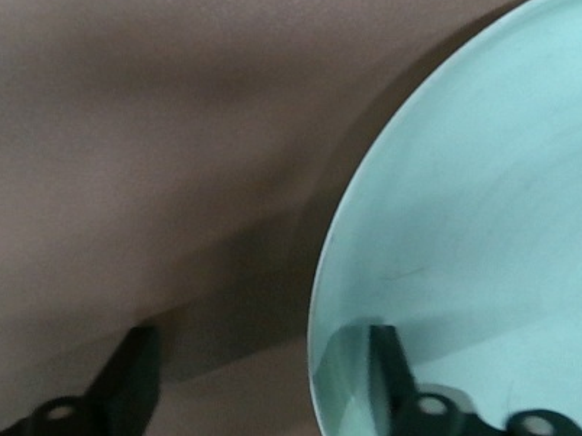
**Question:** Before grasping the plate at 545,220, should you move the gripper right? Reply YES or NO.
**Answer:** YES.

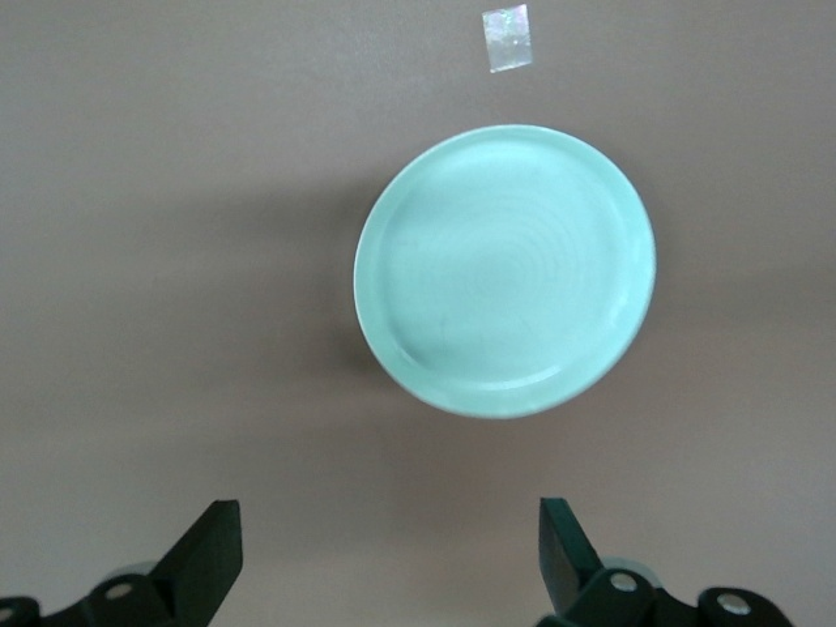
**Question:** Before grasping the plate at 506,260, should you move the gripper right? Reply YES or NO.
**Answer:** YES.

